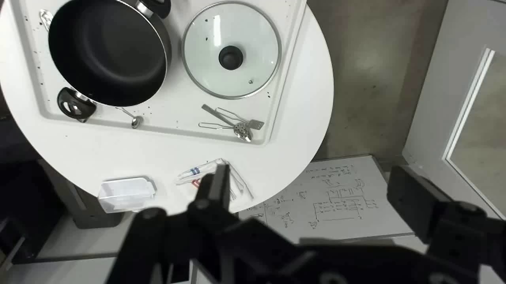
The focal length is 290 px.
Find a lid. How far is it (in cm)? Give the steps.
Pixel: (231, 38)
Edge pixels: (182, 46), (281, 54)
Span in pixels = √((281 − 182)² + (54 − 46)²) = 99 px
Actual span ≈ 24.6 cm
Distance = focal length × actual span / span in pixels = 290 × 24.6 / 99 = 72.1 cm
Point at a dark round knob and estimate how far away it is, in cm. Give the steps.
Pixel: (231, 57)
Edge pixels: (222, 66), (239, 49)
Span in pixels = √((239 − 222)² + (66 − 49)²) = 24 px
Actual span ≈ 5.7 cm
Distance = focal length × actual span / span in pixels = 290 × 5.7 / 24 = 68.9 cm
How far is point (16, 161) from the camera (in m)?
1.29
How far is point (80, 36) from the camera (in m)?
0.69
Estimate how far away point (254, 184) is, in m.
0.95
